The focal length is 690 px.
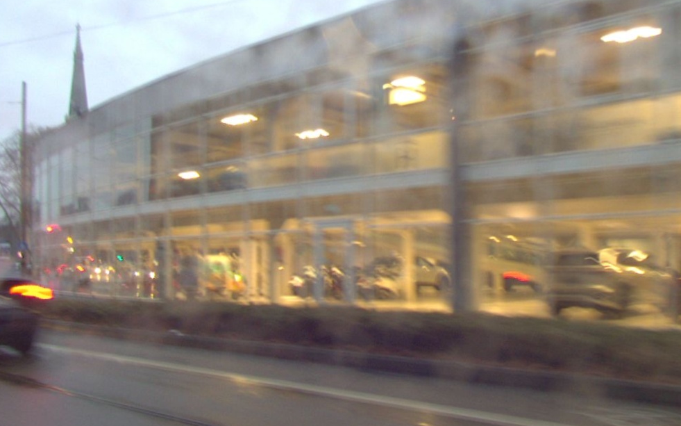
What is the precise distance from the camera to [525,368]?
8.24 meters

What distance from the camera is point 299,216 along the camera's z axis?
17287mm

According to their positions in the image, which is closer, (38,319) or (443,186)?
(38,319)

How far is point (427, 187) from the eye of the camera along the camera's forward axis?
14975 millimetres

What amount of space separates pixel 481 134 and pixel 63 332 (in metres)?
8.94

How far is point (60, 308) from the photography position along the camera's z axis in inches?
366

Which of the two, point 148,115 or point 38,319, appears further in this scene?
point 148,115

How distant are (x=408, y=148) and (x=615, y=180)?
14.7 feet

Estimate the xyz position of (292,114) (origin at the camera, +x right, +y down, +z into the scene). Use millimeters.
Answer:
(-1375, -2716, 19830)

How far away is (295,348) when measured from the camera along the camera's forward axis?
10.8 m

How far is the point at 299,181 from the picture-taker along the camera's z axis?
57.2ft

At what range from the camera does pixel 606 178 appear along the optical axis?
1319cm

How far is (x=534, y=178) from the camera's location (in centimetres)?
1338

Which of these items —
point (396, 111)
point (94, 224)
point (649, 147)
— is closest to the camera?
point (649, 147)

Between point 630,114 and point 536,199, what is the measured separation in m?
2.87

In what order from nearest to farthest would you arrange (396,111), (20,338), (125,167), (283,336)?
(20,338) < (283,336) < (396,111) < (125,167)

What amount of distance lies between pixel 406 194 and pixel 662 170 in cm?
575

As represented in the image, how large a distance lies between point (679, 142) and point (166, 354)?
30.6ft

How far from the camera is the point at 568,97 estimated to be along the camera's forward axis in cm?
1303

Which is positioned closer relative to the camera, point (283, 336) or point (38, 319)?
point (38, 319)

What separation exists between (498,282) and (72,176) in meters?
25.5

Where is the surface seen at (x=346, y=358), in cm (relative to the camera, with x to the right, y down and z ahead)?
(8, 202, 981)

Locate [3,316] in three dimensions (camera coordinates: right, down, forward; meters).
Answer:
(-4.45, 1.32, 9.05)
